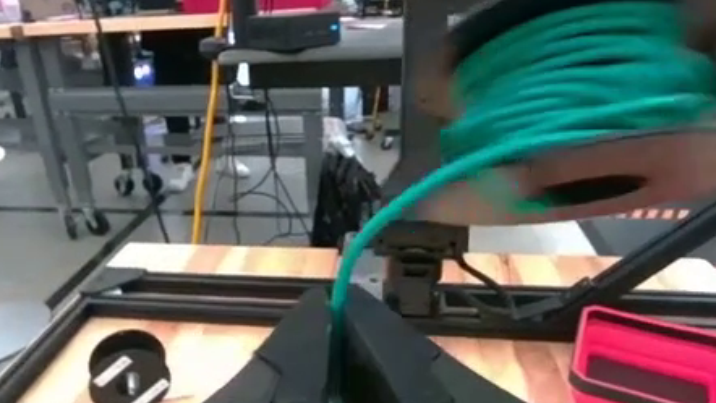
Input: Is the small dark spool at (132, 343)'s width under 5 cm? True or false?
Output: false
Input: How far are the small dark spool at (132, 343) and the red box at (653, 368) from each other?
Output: 45.3 cm
